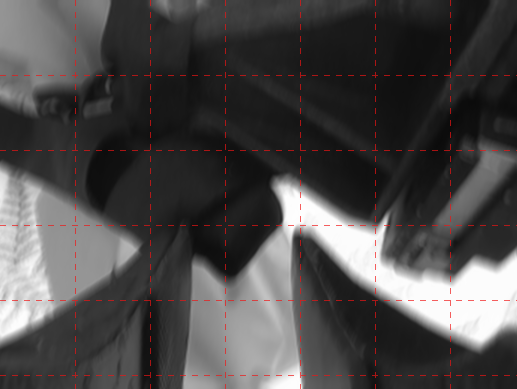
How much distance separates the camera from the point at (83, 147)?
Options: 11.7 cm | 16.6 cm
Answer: 16.6 cm
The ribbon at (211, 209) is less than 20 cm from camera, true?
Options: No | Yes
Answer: Yes
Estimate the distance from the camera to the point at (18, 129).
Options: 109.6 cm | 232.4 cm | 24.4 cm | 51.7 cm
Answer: 24.4 cm
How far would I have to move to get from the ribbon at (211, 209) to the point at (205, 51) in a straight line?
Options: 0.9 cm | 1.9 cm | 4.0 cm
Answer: 4.0 cm
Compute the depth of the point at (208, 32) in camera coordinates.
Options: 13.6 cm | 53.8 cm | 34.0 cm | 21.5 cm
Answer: 13.6 cm
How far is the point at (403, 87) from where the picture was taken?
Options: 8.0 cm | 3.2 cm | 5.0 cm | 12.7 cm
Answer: 12.7 cm
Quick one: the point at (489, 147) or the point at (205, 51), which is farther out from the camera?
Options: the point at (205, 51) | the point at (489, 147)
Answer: the point at (205, 51)
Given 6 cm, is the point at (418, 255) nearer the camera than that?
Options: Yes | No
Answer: No
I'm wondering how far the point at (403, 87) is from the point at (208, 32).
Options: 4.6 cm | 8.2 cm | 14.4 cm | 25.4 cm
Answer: 4.6 cm
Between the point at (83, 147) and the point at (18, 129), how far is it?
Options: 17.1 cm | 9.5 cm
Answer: 9.5 cm
